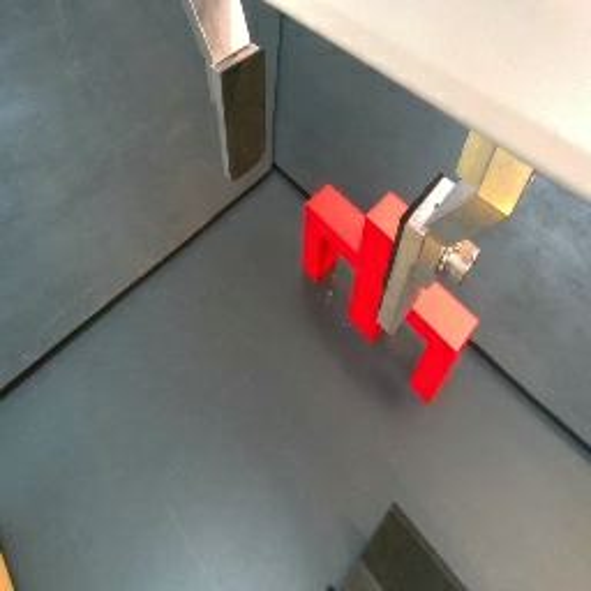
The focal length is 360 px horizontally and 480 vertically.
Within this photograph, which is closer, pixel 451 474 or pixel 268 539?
pixel 268 539

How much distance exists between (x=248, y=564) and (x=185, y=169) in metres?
0.287

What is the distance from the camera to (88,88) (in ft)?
1.084

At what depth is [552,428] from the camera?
300 millimetres

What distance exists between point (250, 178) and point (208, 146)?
5.6 centimetres

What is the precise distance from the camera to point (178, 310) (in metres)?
0.353

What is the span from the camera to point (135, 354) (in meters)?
0.330

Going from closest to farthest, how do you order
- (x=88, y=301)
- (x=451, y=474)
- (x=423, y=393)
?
(x=451, y=474)
(x=423, y=393)
(x=88, y=301)

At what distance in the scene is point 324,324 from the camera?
34.6 centimetres

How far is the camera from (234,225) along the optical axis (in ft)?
1.330

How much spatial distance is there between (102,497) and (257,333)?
0.159 m

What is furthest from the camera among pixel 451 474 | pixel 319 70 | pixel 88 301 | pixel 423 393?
pixel 319 70

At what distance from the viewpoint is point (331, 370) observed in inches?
12.79

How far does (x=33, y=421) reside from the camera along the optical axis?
0.984 ft

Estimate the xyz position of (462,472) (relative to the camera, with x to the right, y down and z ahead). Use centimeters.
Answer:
(13.8, 10.3, 28.4)

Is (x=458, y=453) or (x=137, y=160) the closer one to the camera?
(x=458, y=453)

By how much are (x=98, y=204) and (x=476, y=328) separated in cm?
36.1

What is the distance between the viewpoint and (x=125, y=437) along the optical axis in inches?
11.62

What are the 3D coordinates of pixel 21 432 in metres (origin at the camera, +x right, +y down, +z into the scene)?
(-0.220, 0.084, 0.295)

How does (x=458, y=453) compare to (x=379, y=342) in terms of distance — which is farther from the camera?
(x=379, y=342)

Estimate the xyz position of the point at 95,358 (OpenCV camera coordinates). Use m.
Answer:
(-0.176, 0.042, 0.327)

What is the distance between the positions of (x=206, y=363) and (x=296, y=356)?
0.081 metres

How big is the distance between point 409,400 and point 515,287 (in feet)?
0.386
